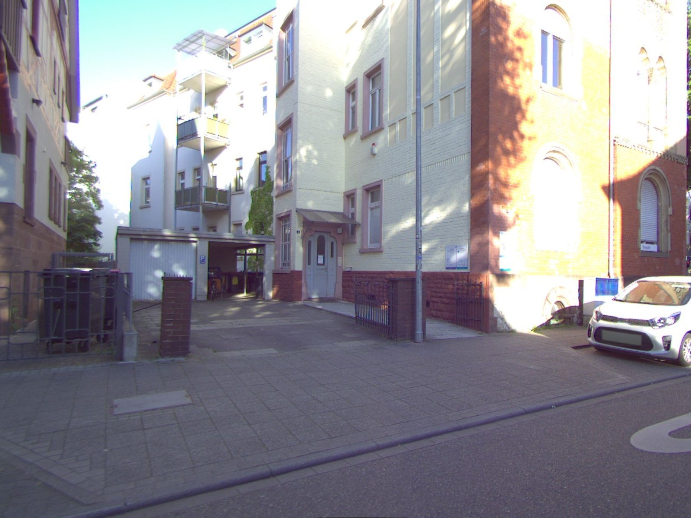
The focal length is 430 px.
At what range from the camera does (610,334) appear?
7.56 metres

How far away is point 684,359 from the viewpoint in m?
7.05

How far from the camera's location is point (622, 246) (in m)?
12.6

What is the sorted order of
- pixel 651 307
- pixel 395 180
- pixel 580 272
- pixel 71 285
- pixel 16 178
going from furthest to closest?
pixel 395 180 → pixel 580 272 → pixel 16 178 → pixel 651 307 → pixel 71 285

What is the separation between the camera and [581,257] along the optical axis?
11.9 meters

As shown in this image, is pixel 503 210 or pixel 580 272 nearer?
pixel 503 210

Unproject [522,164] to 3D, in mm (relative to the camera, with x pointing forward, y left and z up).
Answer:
(10658, -4498, 2314)

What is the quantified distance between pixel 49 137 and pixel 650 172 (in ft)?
63.6

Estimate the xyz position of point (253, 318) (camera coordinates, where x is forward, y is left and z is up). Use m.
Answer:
(10.32, 2.20, -1.39)

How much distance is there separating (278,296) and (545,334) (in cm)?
963

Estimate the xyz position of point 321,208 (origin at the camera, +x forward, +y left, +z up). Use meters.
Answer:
(16.09, 0.87, 1.82)

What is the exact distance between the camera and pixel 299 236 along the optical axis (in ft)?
51.6

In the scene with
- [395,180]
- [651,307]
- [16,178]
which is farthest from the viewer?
[395,180]

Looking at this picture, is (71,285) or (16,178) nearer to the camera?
(71,285)

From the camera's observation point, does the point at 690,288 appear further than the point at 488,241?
No

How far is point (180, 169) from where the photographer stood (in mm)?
31786

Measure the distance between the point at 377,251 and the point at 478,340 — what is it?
21.3ft

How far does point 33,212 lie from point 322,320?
315 inches

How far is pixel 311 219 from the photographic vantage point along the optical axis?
1600cm

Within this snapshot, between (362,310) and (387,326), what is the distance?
10.2 ft

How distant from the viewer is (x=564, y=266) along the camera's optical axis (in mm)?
11470

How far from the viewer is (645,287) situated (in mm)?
8971

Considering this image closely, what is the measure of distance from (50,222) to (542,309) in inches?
613
